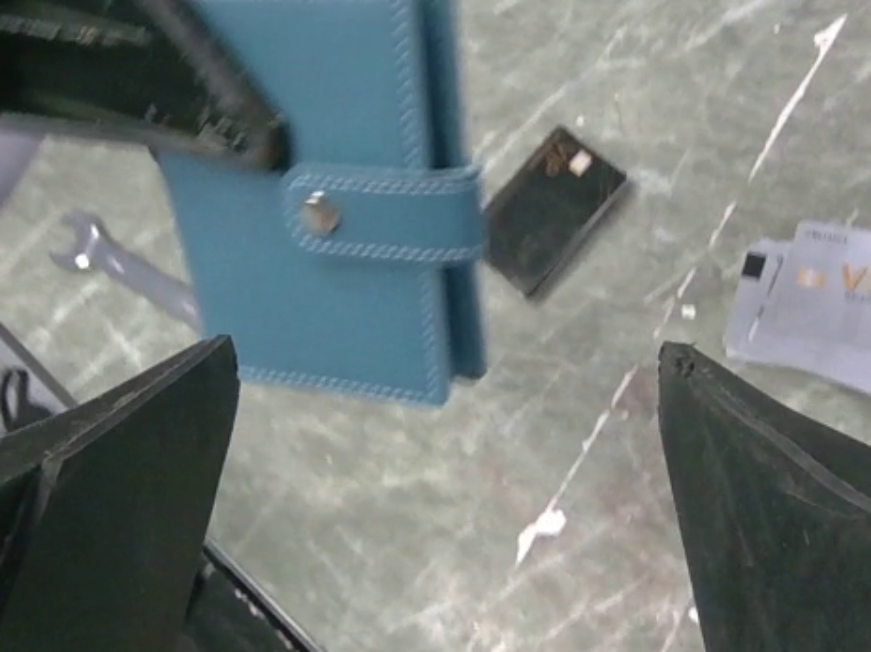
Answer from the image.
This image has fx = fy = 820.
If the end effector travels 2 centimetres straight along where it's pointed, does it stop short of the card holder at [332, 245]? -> yes
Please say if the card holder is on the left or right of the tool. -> left
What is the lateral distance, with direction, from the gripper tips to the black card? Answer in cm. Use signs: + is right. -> +5.3
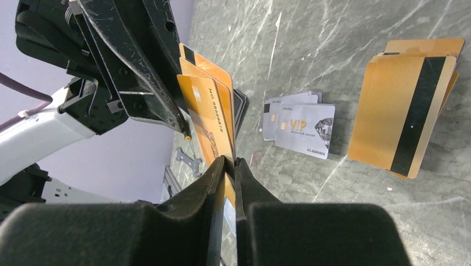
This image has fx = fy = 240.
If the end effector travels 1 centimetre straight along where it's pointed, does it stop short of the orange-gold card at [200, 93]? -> yes
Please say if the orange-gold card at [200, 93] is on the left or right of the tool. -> left
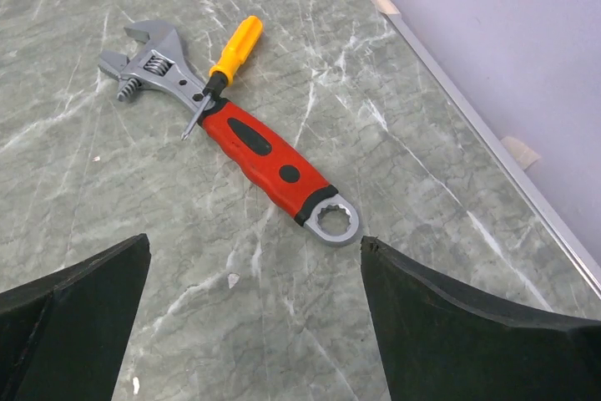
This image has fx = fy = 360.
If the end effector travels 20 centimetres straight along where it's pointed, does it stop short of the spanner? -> no
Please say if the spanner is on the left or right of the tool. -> right
